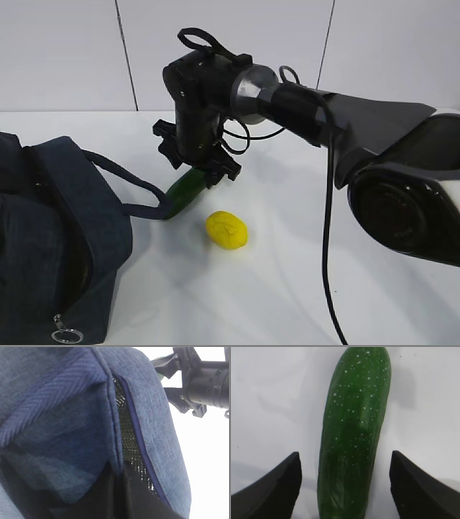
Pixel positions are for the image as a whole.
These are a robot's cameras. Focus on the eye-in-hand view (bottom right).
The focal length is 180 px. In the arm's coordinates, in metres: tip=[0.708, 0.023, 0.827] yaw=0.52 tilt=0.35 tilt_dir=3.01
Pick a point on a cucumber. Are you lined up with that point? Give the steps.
Cucumber: pixel (354, 436)
Going straight down, the gripper lands at: (345, 462)
Error right in the image ≈ 0.006 m
Error up in the image ≈ 0.018 m
Image right, in the arm's axes = (cos(yaw), sin(yaw)) = (cos(0.52), sin(0.52)) = (0.868, 0.497)
Image up, in the arm's axes = (-sin(yaw), cos(yaw)) = (-0.497, 0.868)
Move = error right × image right + error up × image up = 0.006 × (0.868, 0.497) + 0.018 × (-0.497, 0.868) = (-0.004, 0.019) m
New position = tip + move = (0.708, 0.023) + (-0.004, 0.019) = (0.704, 0.042) m
Distance to move = √((-0.004)² + 0.019²) = 0.019 m
Lined up (within 0.02 m)? 0.019 < 0.02, so yes
